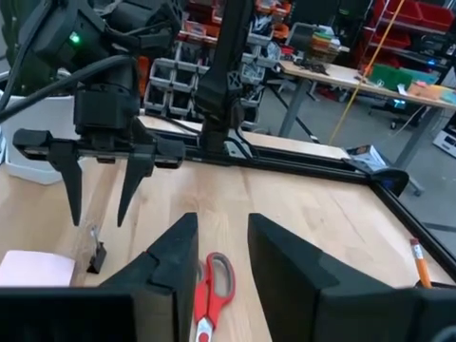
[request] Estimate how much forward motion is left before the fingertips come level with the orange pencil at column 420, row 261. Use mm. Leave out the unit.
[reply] 157
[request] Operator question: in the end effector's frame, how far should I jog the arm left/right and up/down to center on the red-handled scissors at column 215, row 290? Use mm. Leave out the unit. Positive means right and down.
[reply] [16, 200]
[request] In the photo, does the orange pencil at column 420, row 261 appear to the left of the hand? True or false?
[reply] false
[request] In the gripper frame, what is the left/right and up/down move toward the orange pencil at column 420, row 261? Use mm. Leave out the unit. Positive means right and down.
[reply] [217, 134]
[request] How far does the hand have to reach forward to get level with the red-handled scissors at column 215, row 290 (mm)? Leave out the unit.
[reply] 193
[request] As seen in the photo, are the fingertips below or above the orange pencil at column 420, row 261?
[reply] above
